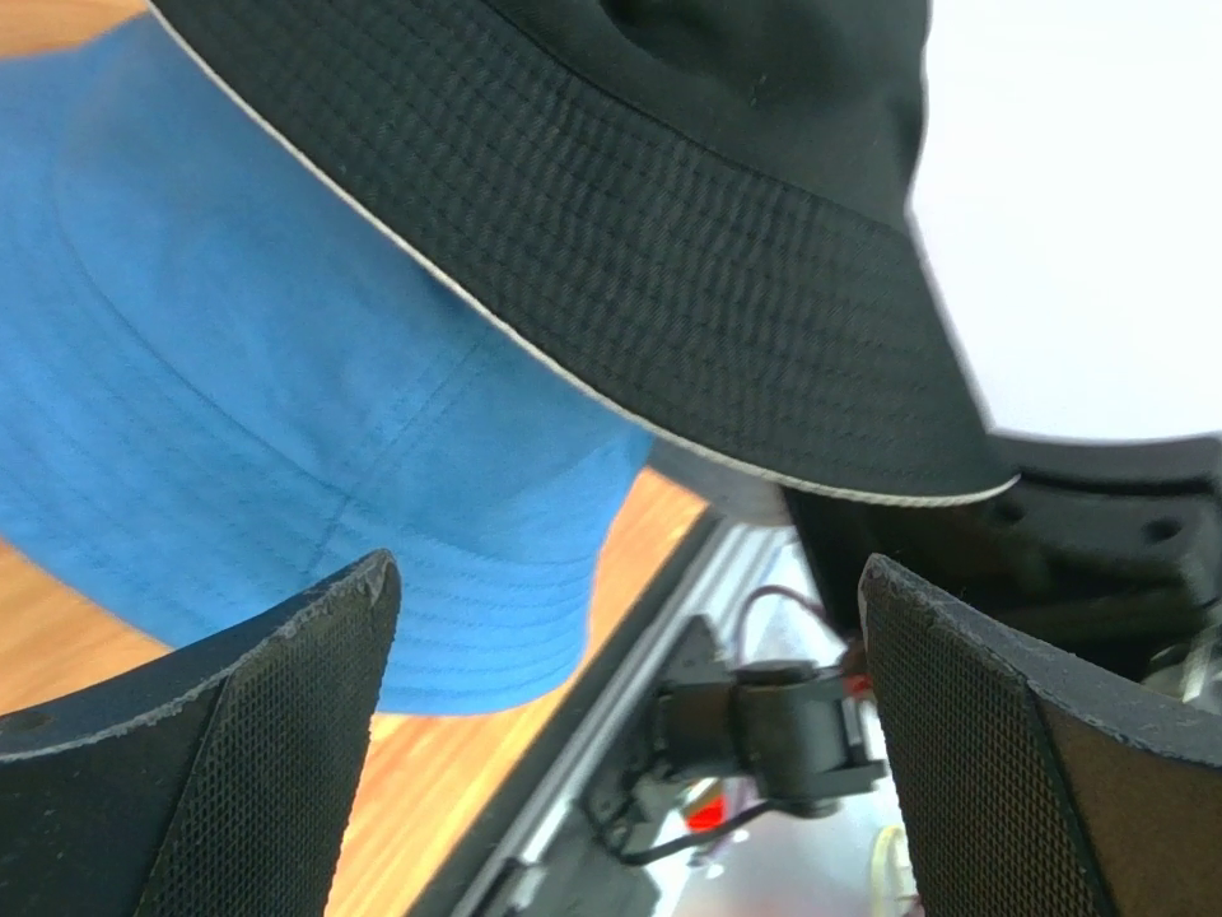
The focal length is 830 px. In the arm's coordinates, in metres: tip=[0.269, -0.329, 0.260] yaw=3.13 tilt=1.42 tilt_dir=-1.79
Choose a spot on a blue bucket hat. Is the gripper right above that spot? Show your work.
Blue bucket hat: pixel (288, 434)
Going straight down, the gripper lands at: (41, 698)
Offset right in the picture ≈ -0.023 m, ignoring height (the point only appears right of the landing spot because of the viewpoint)
Offset up in the picture ≈ 0.043 m
Picture right, in the arm's axes = (cos(yaw), sin(yaw)) = (cos(3.13), sin(3.13)) = (-1.000, 0.012)
Picture up, in the arm's axes = (-sin(yaw), cos(yaw)) = (-0.012, -1.000)
Move = offset right * picture right + offset up * picture up = -0.023 * (-1.000, 0.012) + 0.043 * (-0.012, -1.000) = (0.022, -0.043) m
Goal = tip + move = (0.269, -0.329) + (0.022, -0.043) = (0.291, -0.372) m
Length of the move = sqrt(0.022^2 + (-0.043)^2) = 0.048 m
Lined up (within 0.02 m)? 0.048 >= 0.02, so no
